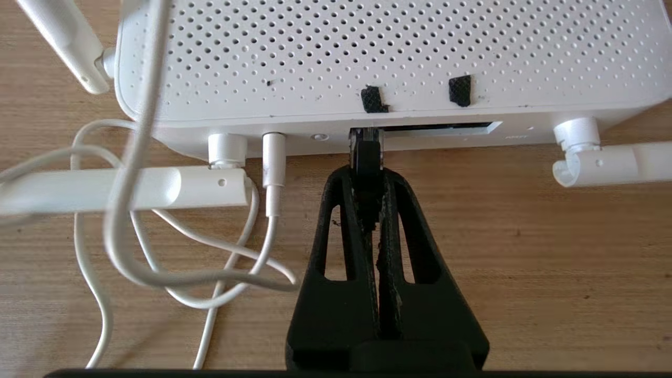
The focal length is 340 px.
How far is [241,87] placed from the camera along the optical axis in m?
0.11

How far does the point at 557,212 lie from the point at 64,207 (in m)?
0.19

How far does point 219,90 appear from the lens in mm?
110

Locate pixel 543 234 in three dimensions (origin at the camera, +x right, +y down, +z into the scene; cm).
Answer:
(9.4, 1.9, 15.3)

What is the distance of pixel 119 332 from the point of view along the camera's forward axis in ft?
0.47

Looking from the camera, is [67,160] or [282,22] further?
[67,160]

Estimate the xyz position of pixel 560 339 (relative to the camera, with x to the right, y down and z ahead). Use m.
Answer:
(0.095, 0.062, 0.143)

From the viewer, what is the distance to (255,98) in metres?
0.11

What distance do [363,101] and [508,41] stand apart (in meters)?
0.05

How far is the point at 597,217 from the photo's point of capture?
0.499 ft

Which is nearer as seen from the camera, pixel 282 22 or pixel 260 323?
pixel 282 22

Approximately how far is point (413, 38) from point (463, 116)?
31 mm

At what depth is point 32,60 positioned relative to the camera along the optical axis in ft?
0.54

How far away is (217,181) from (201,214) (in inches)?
1.92

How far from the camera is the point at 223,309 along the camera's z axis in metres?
0.14

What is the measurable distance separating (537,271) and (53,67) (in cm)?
24.3

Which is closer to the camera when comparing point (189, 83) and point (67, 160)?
point (189, 83)

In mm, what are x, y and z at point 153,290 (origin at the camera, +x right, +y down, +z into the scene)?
(-78, 42, 146)

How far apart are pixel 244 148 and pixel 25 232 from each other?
0.11m

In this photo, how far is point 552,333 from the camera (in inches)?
5.69

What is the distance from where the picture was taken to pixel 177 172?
0.362 ft
